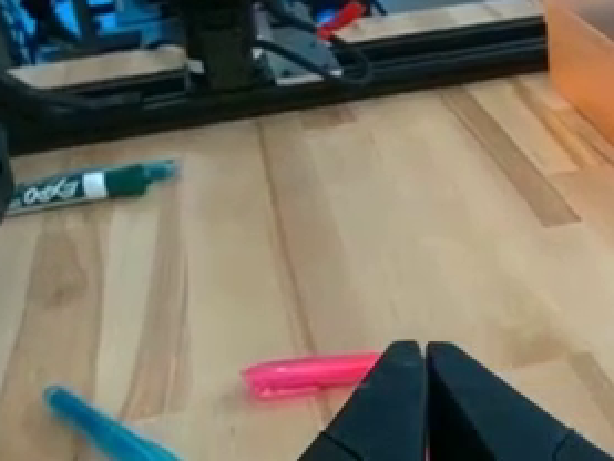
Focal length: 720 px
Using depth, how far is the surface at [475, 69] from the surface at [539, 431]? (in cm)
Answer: Just about 52.0 centimetres.
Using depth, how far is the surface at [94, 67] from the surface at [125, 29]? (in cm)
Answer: Just about 216.9 centimetres.
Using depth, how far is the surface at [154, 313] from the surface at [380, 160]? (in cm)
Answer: Just about 18.4 centimetres.
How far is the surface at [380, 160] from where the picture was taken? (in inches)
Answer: Maybe 18.6 inches.
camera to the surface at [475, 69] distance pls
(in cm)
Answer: Approximately 56.0 centimetres.
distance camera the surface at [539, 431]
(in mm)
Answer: Maybe 73 millimetres.
